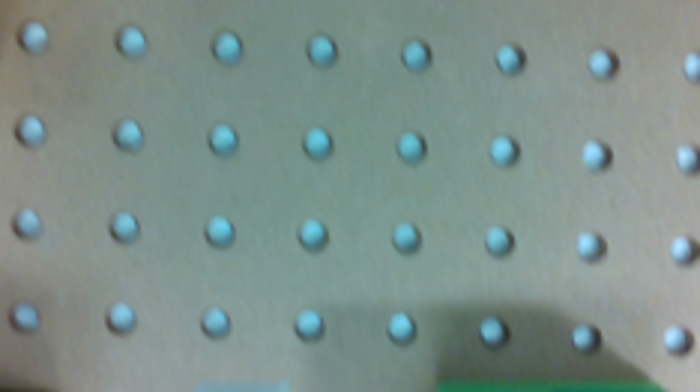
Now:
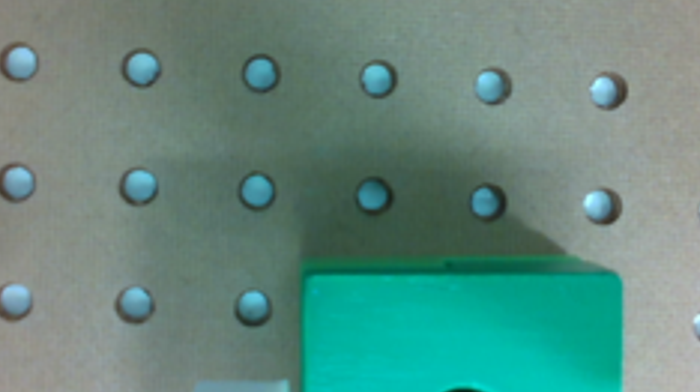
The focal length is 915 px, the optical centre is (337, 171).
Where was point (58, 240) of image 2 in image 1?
[247, 369]
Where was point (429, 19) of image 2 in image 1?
[540, 195]
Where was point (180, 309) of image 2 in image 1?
out of view
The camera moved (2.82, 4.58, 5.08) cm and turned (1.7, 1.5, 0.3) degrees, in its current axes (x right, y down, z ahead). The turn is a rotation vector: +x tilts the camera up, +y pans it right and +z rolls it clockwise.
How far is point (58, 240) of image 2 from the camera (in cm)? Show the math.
Match in image 1: (247, 369)
Lens distortion: small
Corrected for the turn = (247, 369) rotated by (-1.7, -1.5, -0.3) degrees = (223, 399)
Parallax in x = 223 - 58 = 165 px
Pixels from centre = 223 - 337 = -114 px
Depth = (focal length · move right - pixels from centre · move ahead) / parallax = (915 · 2.82 - (-114) · 5.08) / 165 = (2580.3 - (-579.12)) / 165 = 3159.42 / 165 = 19.1 cm
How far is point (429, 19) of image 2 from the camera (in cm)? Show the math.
Match in image 1: (540, 195)
Lens distortion: small
Corrected for the turn = (540, 195) rotated by (-1.7, -1.5, -0.3) degrees = (515, 221)
Parallax in y = 221 - 19 = 202 px
Pixels from centre = 221 - 171 = 50 px
Depth = (focal length · move down - pixels from centre · move ahead) / parallax = (915 · 4.58 - 50 · 5.08) / 202 = (4190.7 - 254) / 202 = 3936.7 / 202 = 19.5 cm
